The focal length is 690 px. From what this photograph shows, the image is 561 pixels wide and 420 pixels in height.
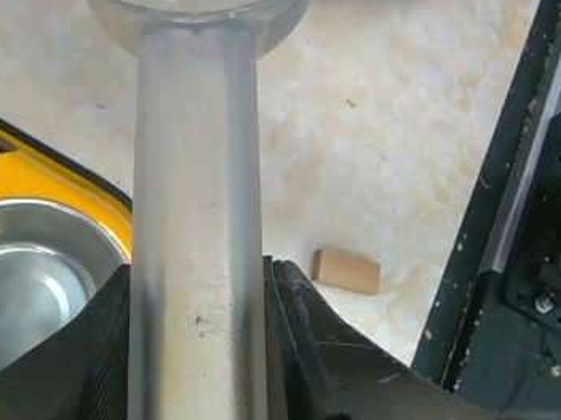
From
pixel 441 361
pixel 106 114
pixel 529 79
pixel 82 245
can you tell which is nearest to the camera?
pixel 82 245

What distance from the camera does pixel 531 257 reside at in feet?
1.983

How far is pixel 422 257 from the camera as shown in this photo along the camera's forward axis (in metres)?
0.576

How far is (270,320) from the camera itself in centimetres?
12.0

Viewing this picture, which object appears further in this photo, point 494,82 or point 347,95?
point 494,82

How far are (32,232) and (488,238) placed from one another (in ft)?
1.257

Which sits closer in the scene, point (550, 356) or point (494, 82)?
point (550, 356)

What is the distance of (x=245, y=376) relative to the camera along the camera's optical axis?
0.116 m

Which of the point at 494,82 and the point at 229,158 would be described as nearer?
the point at 229,158

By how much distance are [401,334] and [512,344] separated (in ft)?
0.321

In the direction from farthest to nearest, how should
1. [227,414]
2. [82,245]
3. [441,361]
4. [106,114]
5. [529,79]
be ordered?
[529,79] > [441,361] > [106,114] > [82,245] > [227,414]

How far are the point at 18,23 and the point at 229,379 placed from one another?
0.455 m

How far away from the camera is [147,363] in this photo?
0.378 ft

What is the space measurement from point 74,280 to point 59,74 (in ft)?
0.514

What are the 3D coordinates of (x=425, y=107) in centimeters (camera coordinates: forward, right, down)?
(61.7, 12.5, -9.0)

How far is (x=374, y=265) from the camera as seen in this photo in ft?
1.780

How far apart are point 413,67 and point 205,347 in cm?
54.4

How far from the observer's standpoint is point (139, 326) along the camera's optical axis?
0.118 meters

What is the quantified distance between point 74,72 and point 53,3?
0.059 meters

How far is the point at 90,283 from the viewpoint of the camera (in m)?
0.451

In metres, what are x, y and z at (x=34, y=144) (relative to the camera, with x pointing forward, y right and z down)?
(0.471, -0.174, -0.046)

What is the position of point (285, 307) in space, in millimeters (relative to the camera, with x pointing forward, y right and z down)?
(117, 0, 16)

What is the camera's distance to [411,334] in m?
0.553
